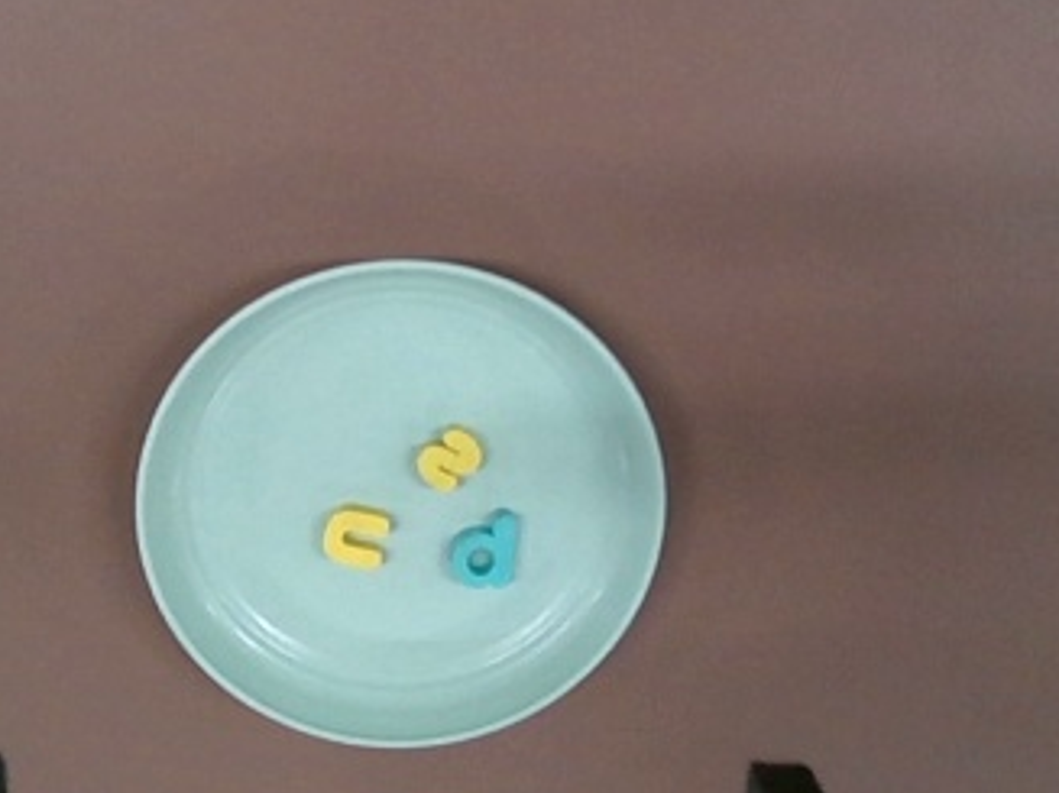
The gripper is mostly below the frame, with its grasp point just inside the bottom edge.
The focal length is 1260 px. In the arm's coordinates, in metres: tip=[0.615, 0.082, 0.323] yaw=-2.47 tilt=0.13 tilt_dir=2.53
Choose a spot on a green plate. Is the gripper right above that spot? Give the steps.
Green plate: pixel (302, 412)
Going straight down, the gripper lands at: (402, 299)
Error right in the picture ~ -0.039 m
Error up in the picture ~ -0.044 m
Picture right, in the arm's axes = (cos(yaw), sin(yaw)) = (cos(-2.47), sin(-2.47)) = (-0.783, -0.622)
Picture up, in the arm's axes = (-sin(yaw), cos(yaw)) = (0.622, -0.783)
Move = error right * picture right + error up * picture up = -0.039 * (-0.783, -0.622) + (-0.044) * (0.622, -0.783) = (0.003, 0.059) m
New position = tip + move = (0.615, 0.082) + (0.003, 0.059) = (0.618, 0.141) m
Distance to move = sqrt(0.003**2 + 0.059**2) = 0.059 m
Lined up (within 0.02 m)? 0.059 >= 0.02, so no
